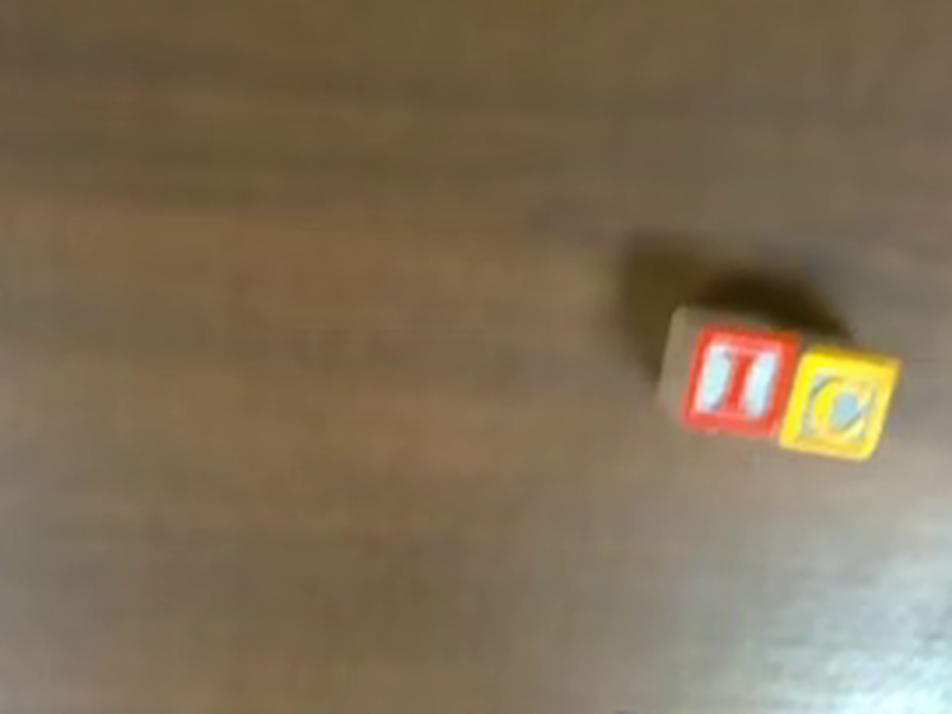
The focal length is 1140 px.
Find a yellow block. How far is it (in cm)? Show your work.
Pixel: (845, 379)
Endpoints: (829, 457), (851, 350)
Apparent size = √((851 - 829)² + (457 - 350)²) = 109 px
Physical size ≈ 3.3 cm
Distance from the camera = focal length × physical size / apparent size = 1140 × 3.3 / 109 = 34.5 cm
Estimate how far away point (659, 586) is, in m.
0.39
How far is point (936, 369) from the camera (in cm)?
37.2
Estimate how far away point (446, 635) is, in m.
0.38
